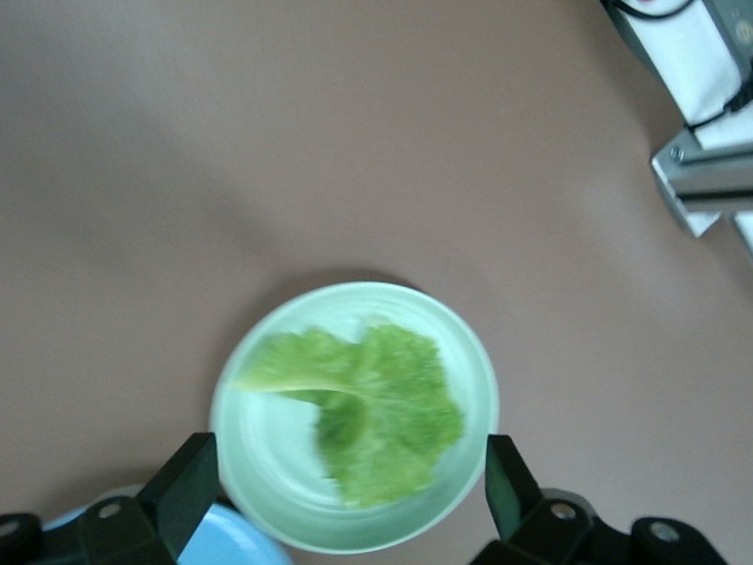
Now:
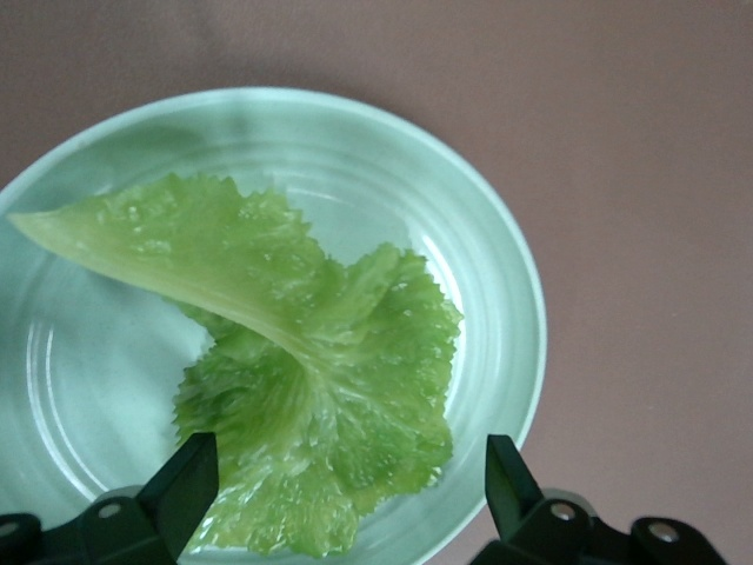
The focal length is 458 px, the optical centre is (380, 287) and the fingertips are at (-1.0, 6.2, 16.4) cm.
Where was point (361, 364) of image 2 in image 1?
[388, 385]
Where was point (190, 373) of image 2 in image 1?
[314, 426]
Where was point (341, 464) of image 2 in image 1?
[404, 438]
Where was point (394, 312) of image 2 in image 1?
[393, 355]
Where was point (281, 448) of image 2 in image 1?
[363, 440]
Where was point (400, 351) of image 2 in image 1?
[406, 371]
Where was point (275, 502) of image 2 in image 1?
[377, 467]
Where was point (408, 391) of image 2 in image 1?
[421, 389]
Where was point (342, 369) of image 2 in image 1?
[379, 391]
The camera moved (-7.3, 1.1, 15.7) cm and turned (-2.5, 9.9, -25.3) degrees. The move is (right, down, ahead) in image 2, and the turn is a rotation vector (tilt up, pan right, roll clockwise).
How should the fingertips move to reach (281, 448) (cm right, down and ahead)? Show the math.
Same point in image 1: (363, 440)
Lens distortion: small
Corrected for the turn = (363, 440) rotated by (2.5, -9.9, 25.3) degrees = (224, 384)
Shift in y = 384 − 448 = -64 px
Pixels from centre = 384 − 287 = 97 px
Depth = (focal length × move down − pixels from centre × move ahead) ÷ shift = (458 × 1.1 − 97 × 15.7) ÷ (-64) = (503.8 − 1522.9) ÷ (-64) = -1019.1 ÷ (-64) = 15.9 cm
Right of the camera = (x − centre x) × depth ÷ focal length = (281 − 380) × 15.9 ÷ 458 = -3.4 cm
Down from the camera = (y − centre y) × depth ÷ focal length = (448 − 287) × 15.9 ÷ 458 = 5.6 cm
Offset = (right, down, depth) − fingertips = (-3.4, 5.6, 15.9) − (-1.0, 6.2, 16.4) = (-2.4, -0.6, -0.5) cm
Between the fingers? maybe
